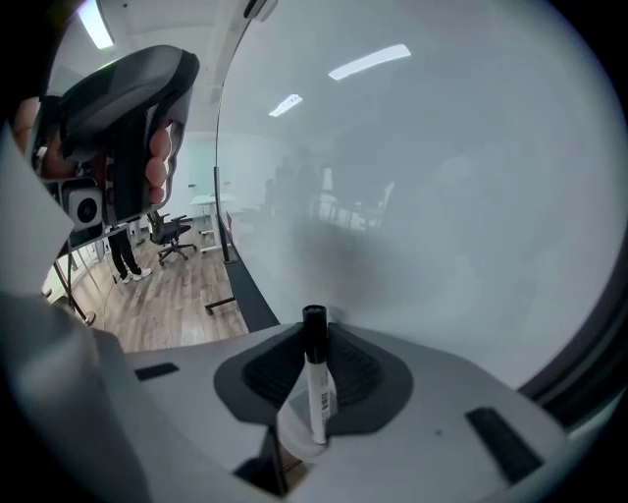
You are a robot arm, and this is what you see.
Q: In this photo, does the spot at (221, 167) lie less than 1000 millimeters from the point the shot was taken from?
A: yes
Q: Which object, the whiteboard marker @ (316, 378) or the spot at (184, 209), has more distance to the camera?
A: the spot at (184, 209)
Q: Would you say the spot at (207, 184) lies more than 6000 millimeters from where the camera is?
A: no
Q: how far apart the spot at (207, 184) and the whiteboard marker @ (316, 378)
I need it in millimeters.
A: ~4798 millimeters
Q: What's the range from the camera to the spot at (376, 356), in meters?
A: ~0.061 meters
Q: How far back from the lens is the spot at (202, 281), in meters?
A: ~1.868 meters
